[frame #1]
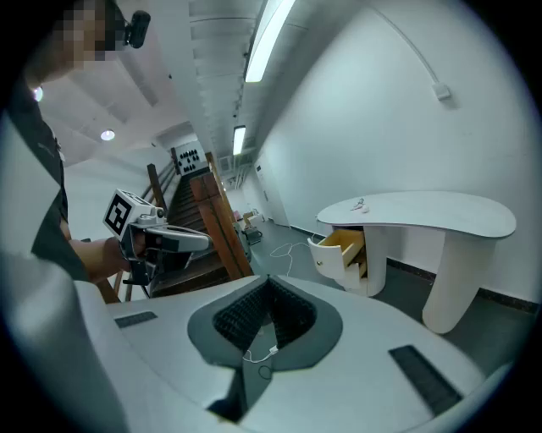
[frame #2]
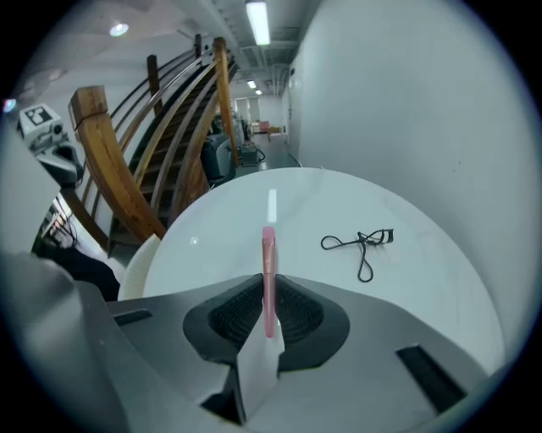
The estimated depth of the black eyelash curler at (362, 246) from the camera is 0.17m.
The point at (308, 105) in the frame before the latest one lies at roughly 1.23m from the camera.
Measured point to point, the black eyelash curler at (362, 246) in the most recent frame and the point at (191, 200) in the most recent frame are 1.53m apart.
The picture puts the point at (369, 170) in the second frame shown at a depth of 0.51m.
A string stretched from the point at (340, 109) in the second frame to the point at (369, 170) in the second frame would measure 0.55m.
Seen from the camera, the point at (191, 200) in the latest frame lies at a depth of 1.30m.
